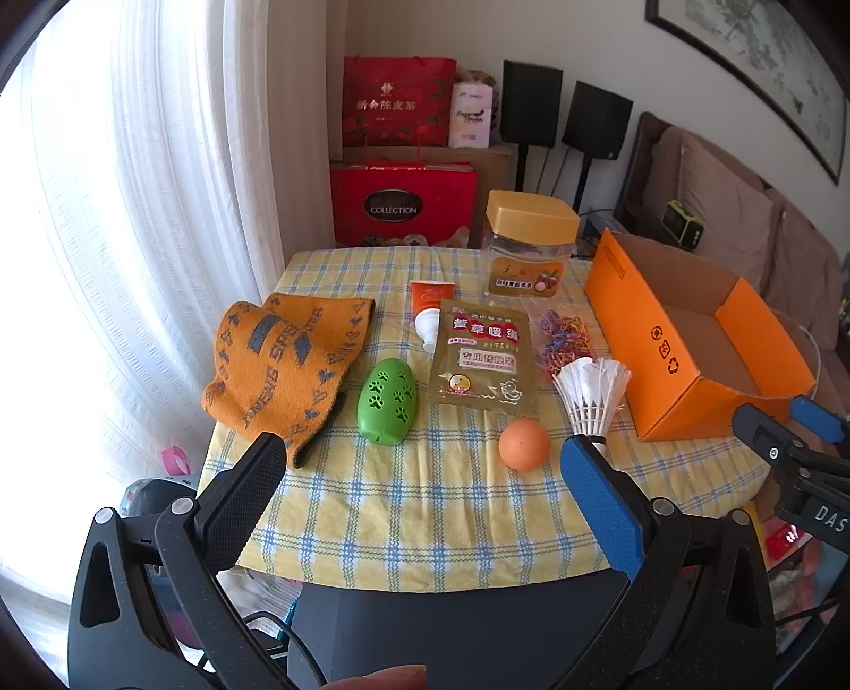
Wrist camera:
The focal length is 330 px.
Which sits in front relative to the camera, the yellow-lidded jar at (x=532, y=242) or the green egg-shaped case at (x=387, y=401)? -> The green egg-shaped case
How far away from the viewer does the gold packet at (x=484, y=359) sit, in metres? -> 0.268 metres
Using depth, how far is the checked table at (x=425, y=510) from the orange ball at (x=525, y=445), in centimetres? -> 8.3 centimetres
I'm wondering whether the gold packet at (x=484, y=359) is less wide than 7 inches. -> Yes
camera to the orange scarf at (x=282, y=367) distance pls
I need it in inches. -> 9.8 inches
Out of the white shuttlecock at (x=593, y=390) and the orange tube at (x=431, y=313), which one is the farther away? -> The orange tube
